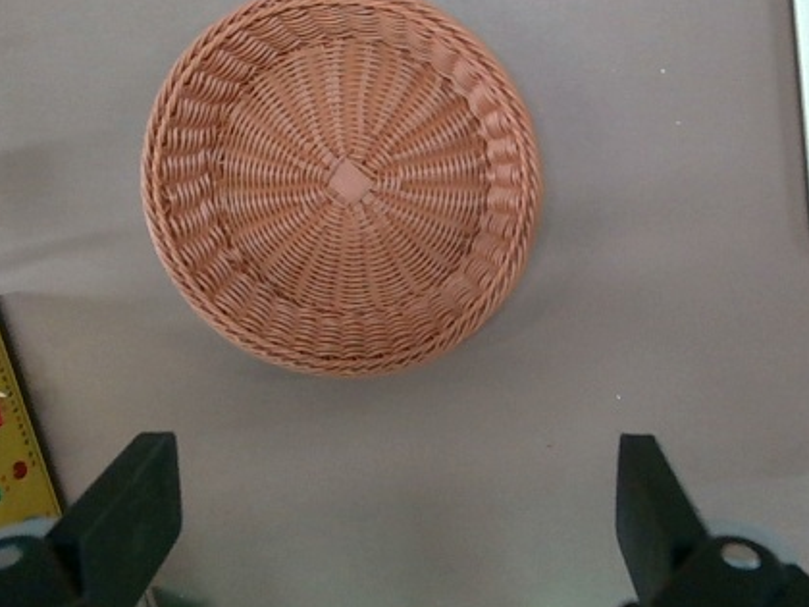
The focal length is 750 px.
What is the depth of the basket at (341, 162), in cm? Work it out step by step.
Physical size: about 29.0 cm
Edge pixels: (143, 179), (540, 179)
Size in pixels = 540 - 143 = 397 px
Depth = focal length * physical size / size in pixels = 750 * 29.0 / 397 = 54.8 cm
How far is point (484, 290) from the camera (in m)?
0.568
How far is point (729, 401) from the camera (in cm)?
64.2
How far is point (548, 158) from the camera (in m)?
0.600
